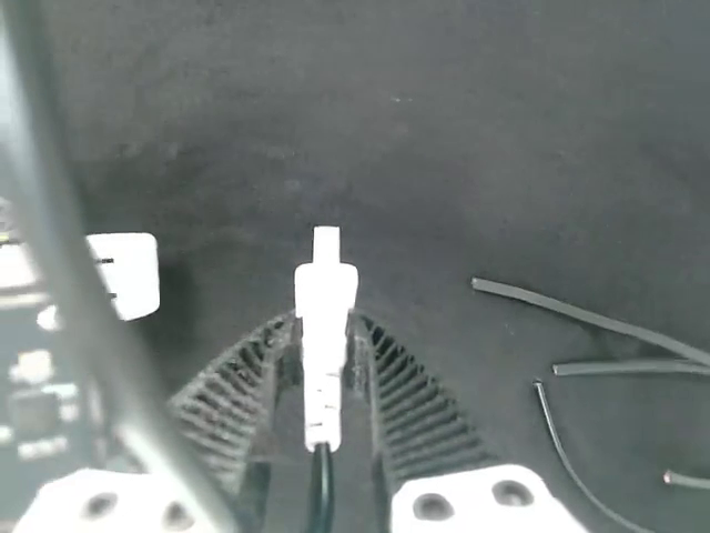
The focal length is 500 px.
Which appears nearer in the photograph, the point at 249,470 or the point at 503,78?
the point at 249,470

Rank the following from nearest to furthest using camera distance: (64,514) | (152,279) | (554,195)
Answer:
(64,514) → (152,279) → (554,195)

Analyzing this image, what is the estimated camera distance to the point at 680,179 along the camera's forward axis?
209mm

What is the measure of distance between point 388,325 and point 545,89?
115 mm

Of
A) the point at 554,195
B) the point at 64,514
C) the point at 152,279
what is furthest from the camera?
the point at 554,195

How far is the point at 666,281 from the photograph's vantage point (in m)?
0.21

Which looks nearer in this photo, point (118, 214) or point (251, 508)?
point (251, 508)

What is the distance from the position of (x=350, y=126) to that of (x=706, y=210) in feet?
0.50

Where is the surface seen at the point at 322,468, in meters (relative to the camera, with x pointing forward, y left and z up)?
(0.122, 0.006, -0.050)

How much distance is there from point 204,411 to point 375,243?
0.12 m

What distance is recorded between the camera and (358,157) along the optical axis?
0.20m

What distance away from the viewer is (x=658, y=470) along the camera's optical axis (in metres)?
0.21

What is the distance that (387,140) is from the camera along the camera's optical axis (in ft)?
0.67

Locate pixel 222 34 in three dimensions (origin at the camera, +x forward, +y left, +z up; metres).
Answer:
(0.198, 0.050, 0.088)

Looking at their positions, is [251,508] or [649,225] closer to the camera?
[251,508]

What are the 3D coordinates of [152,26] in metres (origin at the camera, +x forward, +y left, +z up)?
(0.197, 0.076, 0.091)

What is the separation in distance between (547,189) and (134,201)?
0.543 ft

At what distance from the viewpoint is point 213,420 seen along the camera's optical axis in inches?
3.51

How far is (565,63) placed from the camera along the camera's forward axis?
205 mm

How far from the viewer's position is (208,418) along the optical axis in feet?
0.29

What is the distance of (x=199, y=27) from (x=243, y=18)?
18mm

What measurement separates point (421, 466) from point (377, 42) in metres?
0.17

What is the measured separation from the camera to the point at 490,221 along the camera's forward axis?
0.21 metres
